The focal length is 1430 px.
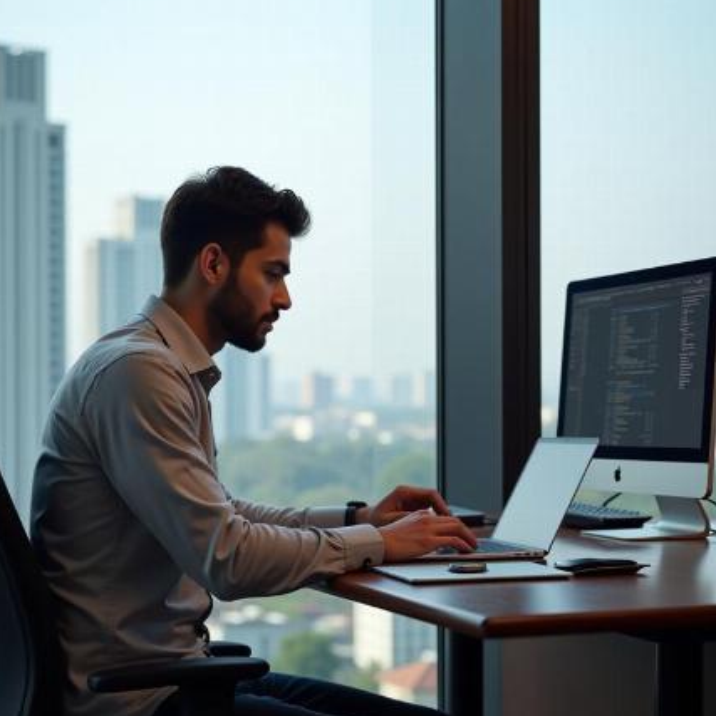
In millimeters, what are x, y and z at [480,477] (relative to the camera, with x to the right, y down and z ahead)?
(268, 261, 3140)

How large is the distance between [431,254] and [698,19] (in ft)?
2.76

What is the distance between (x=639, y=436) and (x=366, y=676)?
0.88 metres

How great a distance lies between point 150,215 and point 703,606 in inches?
62.1

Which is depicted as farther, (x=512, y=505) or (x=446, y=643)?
(x=446, y=643)

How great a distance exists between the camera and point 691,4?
3.37 m

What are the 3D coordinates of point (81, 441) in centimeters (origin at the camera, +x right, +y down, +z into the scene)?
(-37, 11, 189)

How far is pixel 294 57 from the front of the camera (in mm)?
3113

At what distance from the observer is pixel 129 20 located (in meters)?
2.98

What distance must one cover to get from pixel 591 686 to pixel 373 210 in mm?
1124

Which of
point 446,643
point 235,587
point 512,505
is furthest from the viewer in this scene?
point 446,643

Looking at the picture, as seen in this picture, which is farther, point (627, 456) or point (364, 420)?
point (364, 420)

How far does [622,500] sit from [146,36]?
1475 millimetres

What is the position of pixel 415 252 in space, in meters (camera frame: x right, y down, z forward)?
(0.13, -0.24, 3.25)

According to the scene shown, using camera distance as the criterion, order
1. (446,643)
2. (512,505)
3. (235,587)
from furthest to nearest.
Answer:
(446,643)
(512,505)
(235,587)

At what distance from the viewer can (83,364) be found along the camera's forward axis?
192cm

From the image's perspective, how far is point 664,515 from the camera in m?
2.69

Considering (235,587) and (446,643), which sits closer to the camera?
(235,587)

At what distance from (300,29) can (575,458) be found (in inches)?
50.0

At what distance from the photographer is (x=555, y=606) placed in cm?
175

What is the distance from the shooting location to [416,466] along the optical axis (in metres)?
3.23

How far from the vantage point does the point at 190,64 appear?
9.93 ft

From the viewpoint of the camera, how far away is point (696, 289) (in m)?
2.54
